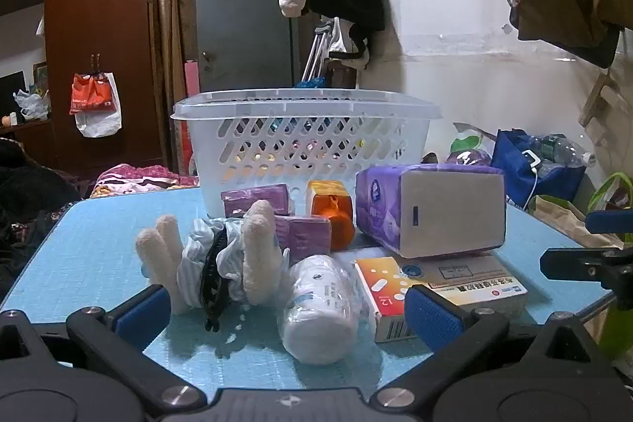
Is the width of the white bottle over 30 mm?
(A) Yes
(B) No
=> (A) Yes
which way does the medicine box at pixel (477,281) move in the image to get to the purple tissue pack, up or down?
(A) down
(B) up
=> (B) up
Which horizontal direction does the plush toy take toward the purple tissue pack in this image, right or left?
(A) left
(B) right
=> (B) right
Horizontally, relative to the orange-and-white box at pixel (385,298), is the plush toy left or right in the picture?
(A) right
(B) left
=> (B) left
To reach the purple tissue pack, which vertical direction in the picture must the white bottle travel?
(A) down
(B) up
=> (B) up
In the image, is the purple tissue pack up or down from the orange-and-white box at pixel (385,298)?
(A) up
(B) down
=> (A) up
